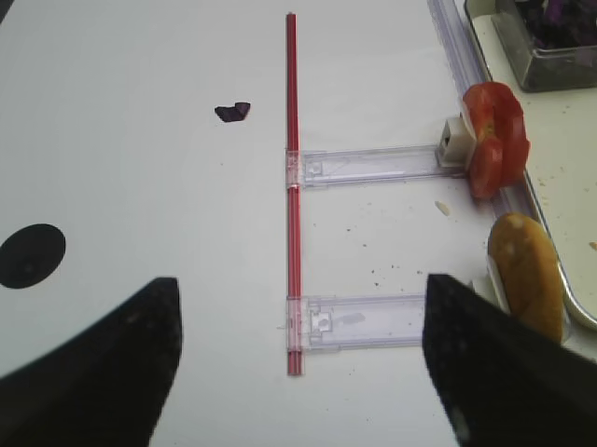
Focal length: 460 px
purple scrap (x, y) - (233, 112)
